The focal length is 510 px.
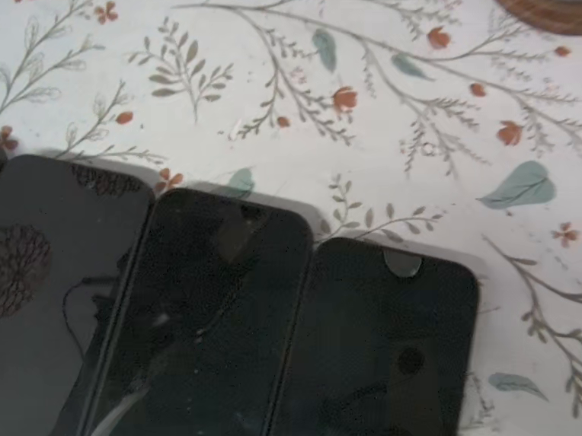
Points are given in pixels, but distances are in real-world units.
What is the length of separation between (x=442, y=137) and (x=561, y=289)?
0.267ft

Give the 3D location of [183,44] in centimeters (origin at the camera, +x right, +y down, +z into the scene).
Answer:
(-4.9, -7.9, 26.5)

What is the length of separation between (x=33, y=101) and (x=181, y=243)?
10.8 cm

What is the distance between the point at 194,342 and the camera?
216 mm

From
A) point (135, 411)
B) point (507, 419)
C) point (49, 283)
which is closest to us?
point (507, 419)

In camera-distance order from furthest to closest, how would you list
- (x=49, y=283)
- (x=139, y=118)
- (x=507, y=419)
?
1. (x=139, y=118)
2. (x=49, y=283)
3. (x=507, y=419)

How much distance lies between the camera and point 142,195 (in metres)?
0.236

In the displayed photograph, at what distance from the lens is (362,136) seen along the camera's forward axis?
234 mm

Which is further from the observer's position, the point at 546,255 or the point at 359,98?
the point at 359,98

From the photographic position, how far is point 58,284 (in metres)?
0.234

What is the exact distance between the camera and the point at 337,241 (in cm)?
21.4

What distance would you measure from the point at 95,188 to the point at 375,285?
0.128 m

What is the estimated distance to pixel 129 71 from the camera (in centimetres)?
26.7

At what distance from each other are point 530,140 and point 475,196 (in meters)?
0.036

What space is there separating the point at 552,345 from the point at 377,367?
0.073 m

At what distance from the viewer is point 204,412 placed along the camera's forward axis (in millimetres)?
208

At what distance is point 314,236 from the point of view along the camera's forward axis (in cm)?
22.7

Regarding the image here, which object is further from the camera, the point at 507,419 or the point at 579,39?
the point at 579,39

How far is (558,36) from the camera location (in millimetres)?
226

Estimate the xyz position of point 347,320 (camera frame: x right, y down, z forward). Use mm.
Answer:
(24, 39, 205)

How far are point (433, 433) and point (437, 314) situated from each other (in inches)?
1.68

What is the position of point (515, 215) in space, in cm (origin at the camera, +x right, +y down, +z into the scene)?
(9.9, -0.1, 20.9)
